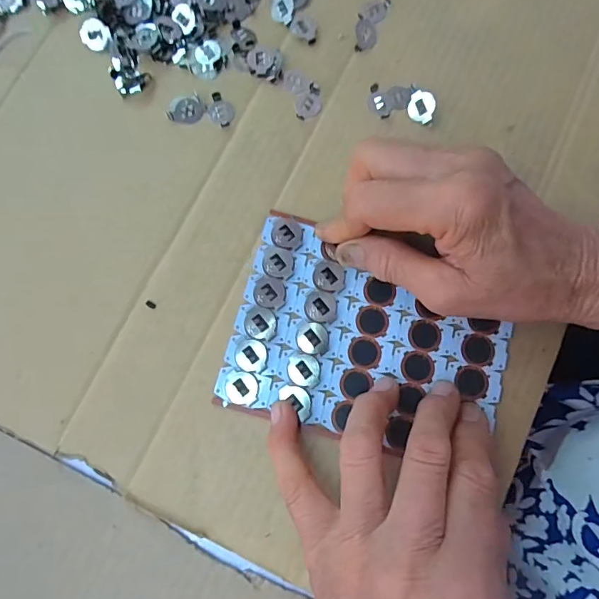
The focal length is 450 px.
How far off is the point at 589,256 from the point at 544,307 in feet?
0.100

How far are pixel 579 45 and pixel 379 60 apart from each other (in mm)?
131

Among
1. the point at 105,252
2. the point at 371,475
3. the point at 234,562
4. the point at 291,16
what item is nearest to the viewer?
the point at 371,475

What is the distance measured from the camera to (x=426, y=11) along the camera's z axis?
0.948ft

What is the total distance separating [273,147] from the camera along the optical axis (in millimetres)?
274

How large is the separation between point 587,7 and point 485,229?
8.77 inches

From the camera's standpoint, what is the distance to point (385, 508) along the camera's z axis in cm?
19.0

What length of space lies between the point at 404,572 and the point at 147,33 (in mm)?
325

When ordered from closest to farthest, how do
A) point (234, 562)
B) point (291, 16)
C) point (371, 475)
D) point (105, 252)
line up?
point (371, 475), point (234, 562), point (105, 252), point (291, 16)

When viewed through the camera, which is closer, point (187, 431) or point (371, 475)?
point (371, 475)

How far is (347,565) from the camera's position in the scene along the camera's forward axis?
0.183 meters

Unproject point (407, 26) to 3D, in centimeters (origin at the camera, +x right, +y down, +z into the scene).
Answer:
(7.0, -17.8, 28.7)

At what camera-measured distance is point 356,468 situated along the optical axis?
19.3 cm

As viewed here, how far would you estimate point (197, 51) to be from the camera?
28.5 centimetres

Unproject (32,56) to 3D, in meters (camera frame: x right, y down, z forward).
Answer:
(-0.174, -0.158, 0.289)

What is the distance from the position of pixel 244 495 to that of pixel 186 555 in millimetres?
41

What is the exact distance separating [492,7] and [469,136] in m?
0.096

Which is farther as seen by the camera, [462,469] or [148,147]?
[148,147]

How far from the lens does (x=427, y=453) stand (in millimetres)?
193

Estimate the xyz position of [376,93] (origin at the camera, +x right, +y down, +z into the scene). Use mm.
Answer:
(48, -129, 277)

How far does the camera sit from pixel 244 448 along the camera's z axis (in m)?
0.239

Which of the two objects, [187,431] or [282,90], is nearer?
[187,431]

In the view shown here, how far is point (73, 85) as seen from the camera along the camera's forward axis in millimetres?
282
